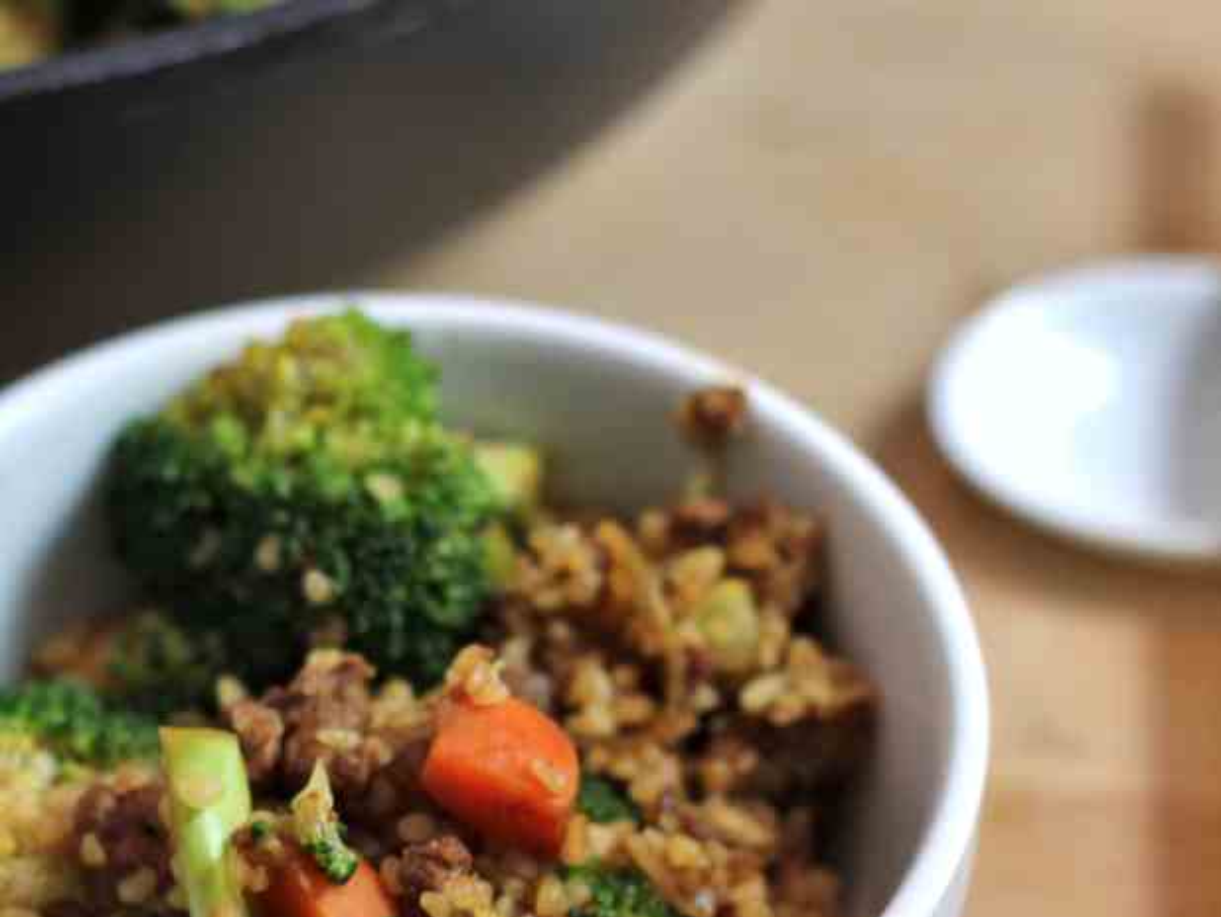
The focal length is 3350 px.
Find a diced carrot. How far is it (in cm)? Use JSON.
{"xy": [504, 773], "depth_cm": 35.4}
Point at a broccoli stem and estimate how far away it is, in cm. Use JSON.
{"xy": [208, 838], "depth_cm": 34.7}
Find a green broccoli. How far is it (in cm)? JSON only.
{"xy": [311, 504], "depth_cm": 38.5}
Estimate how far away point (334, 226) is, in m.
0.443
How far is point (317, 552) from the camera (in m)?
0.385
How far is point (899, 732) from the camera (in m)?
0.383
